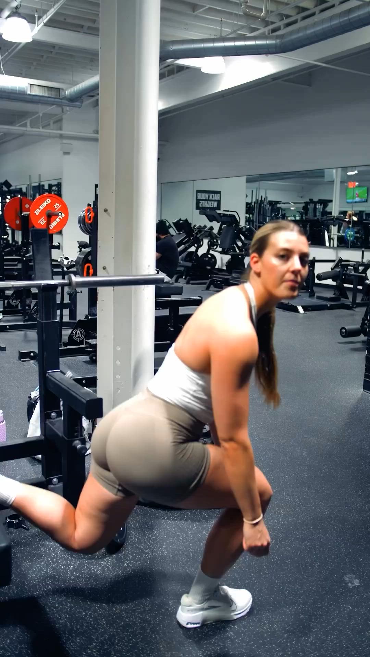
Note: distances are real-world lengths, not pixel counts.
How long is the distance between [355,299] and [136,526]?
631 centimetres

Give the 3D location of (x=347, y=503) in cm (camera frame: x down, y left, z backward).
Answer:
(79, -74, -247)

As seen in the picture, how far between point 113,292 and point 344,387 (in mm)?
2585

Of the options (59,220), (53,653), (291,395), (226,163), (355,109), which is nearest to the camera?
(53,653)

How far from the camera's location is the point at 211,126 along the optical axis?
39.8 ft

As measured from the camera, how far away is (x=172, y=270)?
200 inches

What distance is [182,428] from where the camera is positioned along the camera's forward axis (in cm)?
133

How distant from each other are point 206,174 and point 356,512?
10.8m

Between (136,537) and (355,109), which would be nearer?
(136,537)

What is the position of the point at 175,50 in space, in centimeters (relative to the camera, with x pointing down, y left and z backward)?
(-356, 12, -698)

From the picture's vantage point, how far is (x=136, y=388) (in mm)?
2303

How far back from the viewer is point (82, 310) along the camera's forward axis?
7926mm

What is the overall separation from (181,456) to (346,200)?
8.90 metres

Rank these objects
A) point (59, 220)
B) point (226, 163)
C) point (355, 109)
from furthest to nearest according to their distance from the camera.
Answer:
point (226, 163), point (355, 109), point (59, 220)

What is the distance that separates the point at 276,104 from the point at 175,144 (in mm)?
3592

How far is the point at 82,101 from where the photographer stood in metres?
9.95

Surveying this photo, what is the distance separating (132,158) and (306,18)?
691 cm

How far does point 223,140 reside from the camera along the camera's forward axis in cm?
1178

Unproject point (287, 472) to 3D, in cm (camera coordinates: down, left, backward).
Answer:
(73, -52, -278)

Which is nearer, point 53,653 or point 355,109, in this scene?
point 53,653

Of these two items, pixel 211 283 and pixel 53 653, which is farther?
pixel 211 283

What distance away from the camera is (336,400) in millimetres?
3916

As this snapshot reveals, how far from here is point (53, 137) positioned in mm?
13617
